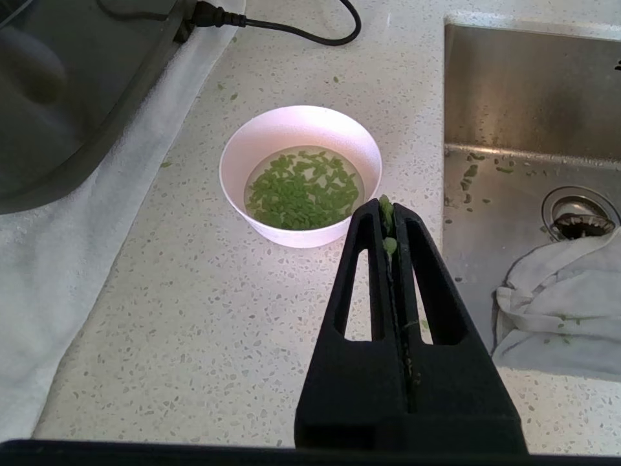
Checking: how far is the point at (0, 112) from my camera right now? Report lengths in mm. It's about 228mm away.
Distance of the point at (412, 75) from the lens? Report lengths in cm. 42cm.
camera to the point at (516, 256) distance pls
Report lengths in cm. I'd estimate 44cm.
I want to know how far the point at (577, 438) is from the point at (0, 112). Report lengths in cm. They're about 38cm apart.
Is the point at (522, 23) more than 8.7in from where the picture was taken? Yes.
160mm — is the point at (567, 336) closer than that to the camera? No.
